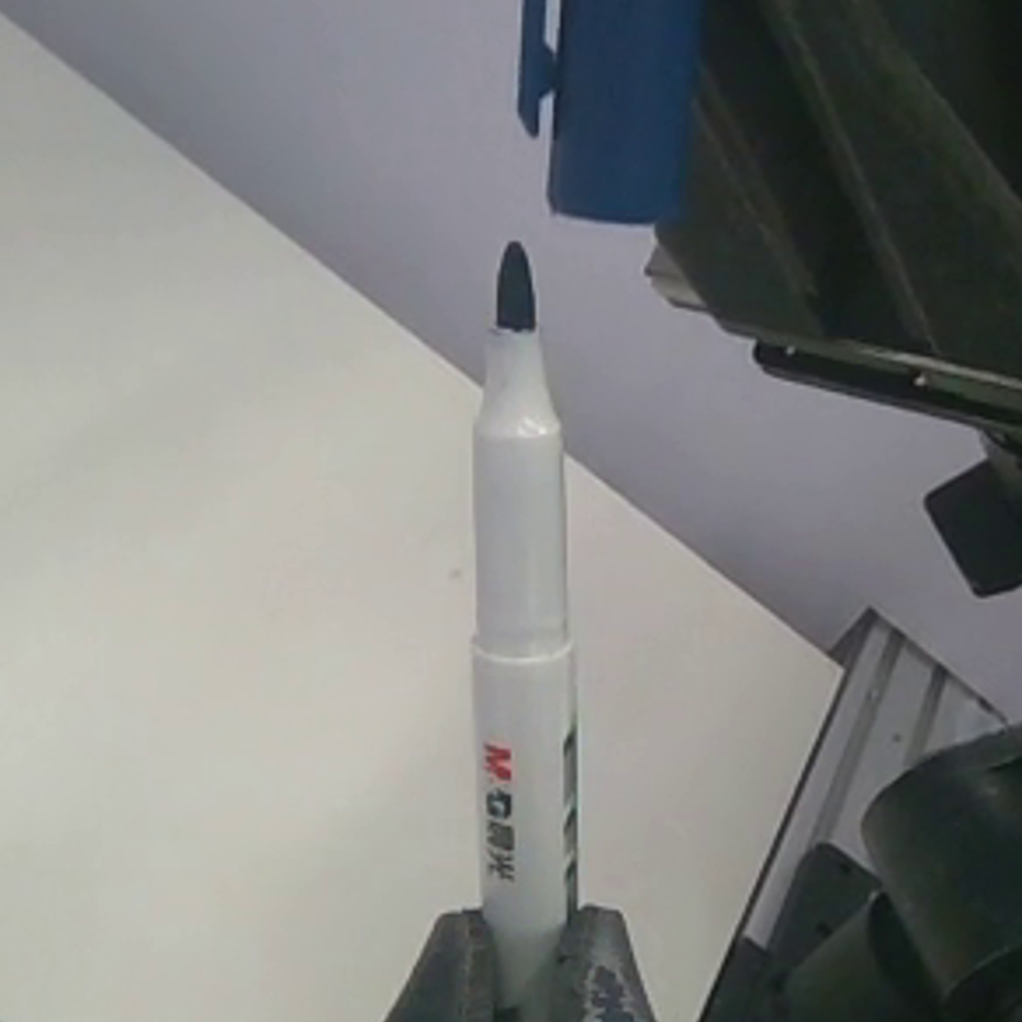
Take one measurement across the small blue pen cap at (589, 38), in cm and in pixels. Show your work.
True span ≈ 1.4 cm
Edge pixels: (522, 35), (696, 44)
Span in the image = √((696 - 522)² + (44 - 35)²) = 174 px
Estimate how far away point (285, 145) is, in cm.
68.8
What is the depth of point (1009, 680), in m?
0.715
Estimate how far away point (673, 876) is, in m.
0.517
